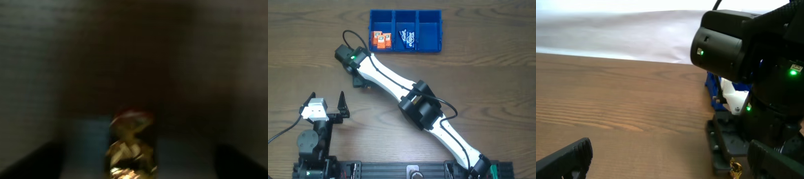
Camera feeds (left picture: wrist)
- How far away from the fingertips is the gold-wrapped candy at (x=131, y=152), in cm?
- roughly 1.4 centimeters
